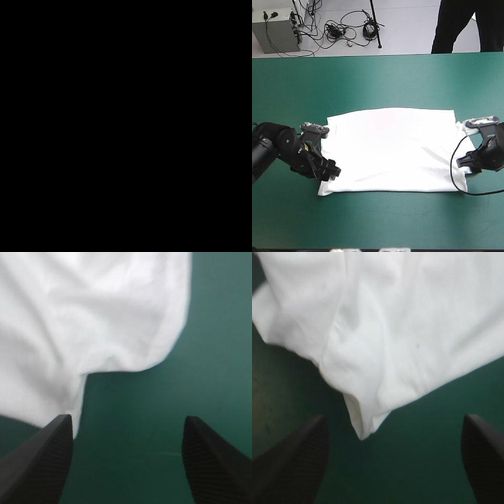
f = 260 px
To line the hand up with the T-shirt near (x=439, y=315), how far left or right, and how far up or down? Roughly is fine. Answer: Right by 3 centimetres, up by 4 centimetres.
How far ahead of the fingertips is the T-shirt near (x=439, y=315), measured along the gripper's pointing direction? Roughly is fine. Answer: 10 centimetres.
